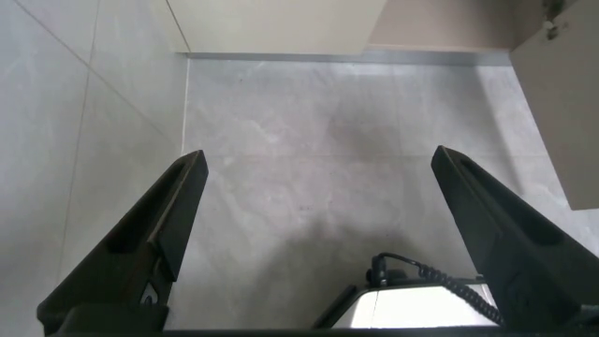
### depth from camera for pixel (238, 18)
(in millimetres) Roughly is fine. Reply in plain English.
It's 576 mm away.

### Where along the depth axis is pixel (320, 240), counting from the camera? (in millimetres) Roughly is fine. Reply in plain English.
It's about 721 mm away.

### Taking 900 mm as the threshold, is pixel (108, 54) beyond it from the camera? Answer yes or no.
no

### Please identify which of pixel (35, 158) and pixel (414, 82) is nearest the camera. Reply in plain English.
Pixel (35, 158), by the look of it.

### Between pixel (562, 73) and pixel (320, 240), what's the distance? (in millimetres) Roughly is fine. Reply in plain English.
About 617 mm, straight-line.

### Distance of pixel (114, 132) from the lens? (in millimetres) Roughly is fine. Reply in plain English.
Approximately 463 mm.

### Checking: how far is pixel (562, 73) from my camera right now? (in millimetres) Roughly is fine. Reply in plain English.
That's 616 mm.

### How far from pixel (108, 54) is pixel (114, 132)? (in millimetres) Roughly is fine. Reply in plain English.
That's roughly 112 mm.

